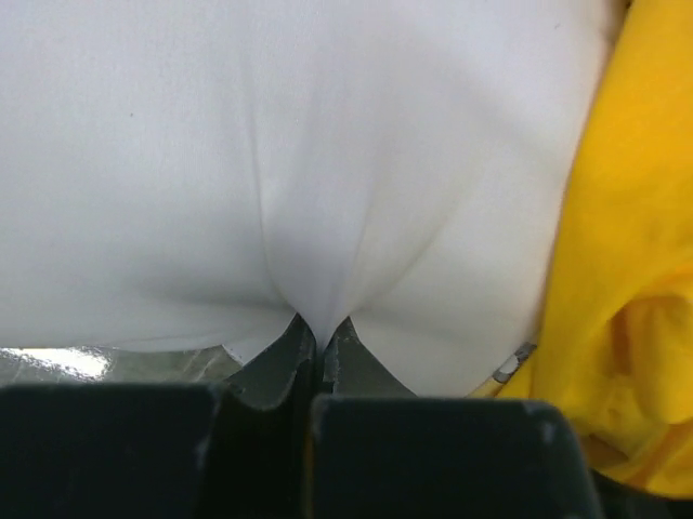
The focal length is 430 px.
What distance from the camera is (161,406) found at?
3.3 cm

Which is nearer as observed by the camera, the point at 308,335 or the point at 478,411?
the point at 478,411

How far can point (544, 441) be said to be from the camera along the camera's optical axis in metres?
0.031

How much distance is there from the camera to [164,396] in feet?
0.111

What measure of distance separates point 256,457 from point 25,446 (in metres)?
0.026

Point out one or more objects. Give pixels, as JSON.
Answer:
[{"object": "yellow pillowcase", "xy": [628, 325]}]

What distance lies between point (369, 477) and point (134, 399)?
1.9cm

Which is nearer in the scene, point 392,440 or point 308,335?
point 392,440

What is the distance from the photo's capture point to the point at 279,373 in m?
0.086

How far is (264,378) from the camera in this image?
8.2cm

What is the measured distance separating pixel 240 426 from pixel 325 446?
15mm

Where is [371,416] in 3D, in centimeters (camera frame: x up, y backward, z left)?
(-1.2, -3.3, -0.2)

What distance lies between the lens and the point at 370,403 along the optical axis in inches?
1.31

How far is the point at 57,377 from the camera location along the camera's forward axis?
0.164 meters

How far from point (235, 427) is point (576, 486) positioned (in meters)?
0.030

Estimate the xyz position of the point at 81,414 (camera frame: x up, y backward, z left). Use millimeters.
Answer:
(-12, -33, 20)

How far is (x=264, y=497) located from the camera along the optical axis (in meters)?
0.057
